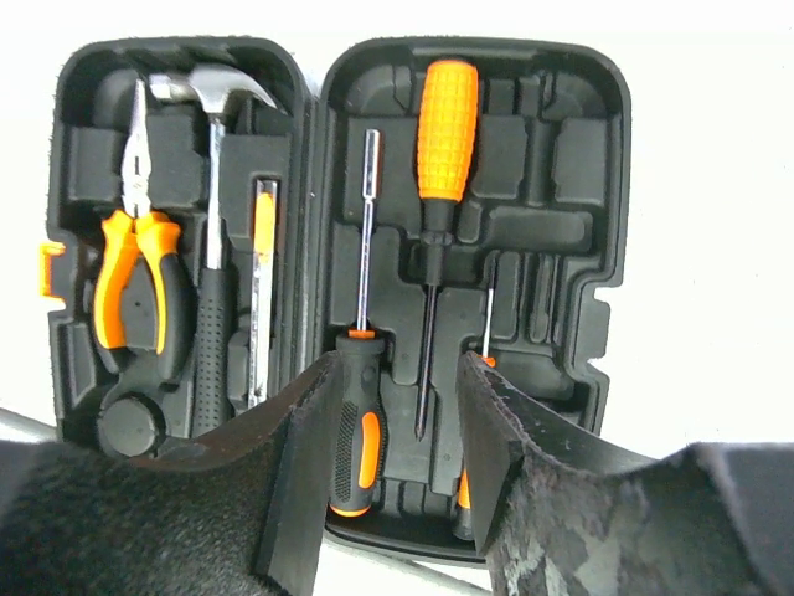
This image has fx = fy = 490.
With respect to the fingers, the hammer @ (216,86) is located on the left.
Relative to the end effector, the pliers @ (137,230) falls on the left.
The sideways correction needed to align the end effector with the tool case @ (541,211) is 7.0 cm to the right.
